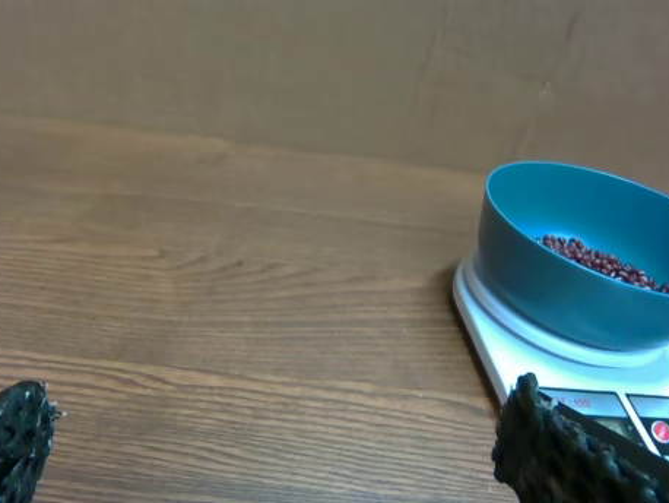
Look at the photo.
Can you tell me the distance from the gripper's fingers to the bowl at column 547, row 198, in metres? Tell me briefly.
roughly 0.378 m
Estimate the camera's range to the scale at column 647, row 394. Give it in metres. Tell me briefly.
0.301 m from the camera.
Is the scale at column 647, row 394 on the gripper's right or left side? Tell me briefly.
The answer is right.
